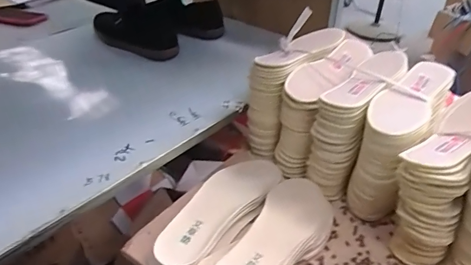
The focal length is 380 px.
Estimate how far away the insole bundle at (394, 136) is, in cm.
59.7
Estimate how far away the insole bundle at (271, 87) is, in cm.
69.8
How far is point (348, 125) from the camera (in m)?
0.59
